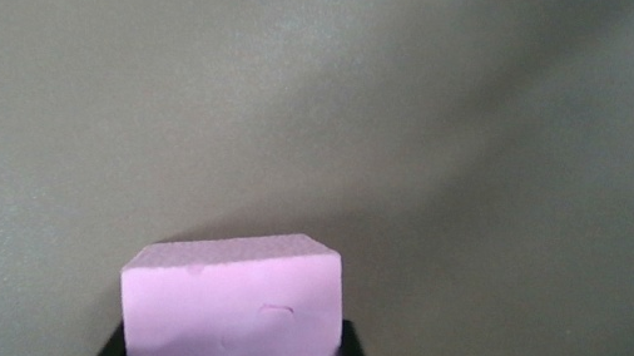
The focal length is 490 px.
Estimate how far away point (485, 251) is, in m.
0.200
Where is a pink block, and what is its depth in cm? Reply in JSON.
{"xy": [234, 320], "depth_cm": 13.2}
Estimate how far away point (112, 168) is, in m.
0.184
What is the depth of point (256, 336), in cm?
13.3
